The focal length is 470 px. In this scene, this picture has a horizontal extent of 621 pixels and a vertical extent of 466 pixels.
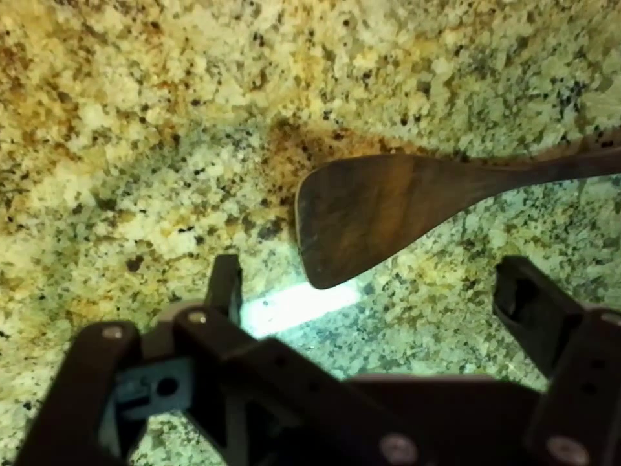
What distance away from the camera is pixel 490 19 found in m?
0.28

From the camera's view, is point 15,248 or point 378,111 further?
point 378,111

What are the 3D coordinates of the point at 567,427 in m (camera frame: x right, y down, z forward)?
(0.040, 0.031, 0.077)

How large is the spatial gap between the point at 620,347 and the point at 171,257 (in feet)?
0.70

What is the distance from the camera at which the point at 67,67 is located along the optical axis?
0.22 m

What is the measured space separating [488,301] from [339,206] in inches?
6.09

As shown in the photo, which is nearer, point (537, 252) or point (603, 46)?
point (603, 46)

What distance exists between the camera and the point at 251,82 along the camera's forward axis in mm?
245

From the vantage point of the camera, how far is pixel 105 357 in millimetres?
97

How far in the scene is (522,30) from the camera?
0.28m

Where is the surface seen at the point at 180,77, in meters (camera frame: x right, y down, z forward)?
(-0.065, -0.077, 0.233)

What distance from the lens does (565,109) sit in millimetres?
312

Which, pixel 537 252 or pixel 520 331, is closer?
pixel 520 331

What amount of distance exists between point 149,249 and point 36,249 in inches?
2.22

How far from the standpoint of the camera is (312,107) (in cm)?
26.0

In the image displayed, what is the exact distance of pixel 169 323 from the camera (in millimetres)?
118

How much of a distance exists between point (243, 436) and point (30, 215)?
19.1cm

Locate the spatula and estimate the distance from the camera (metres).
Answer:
(369,213), 0.273 metres
